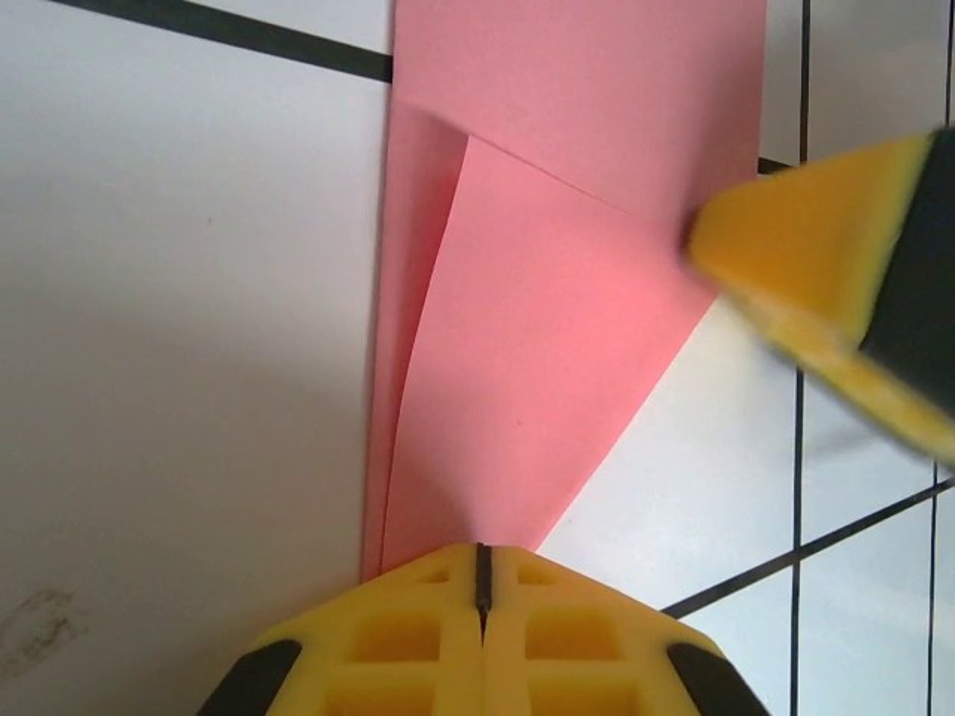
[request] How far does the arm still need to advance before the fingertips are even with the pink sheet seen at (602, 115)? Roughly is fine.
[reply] That'd be 0.05 m.
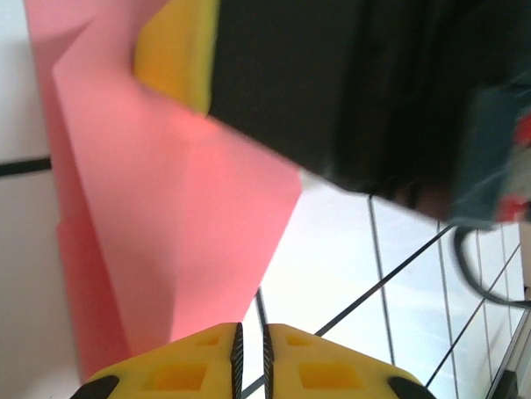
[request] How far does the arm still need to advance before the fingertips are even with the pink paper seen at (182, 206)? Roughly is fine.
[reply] That'd be 0.04 m.
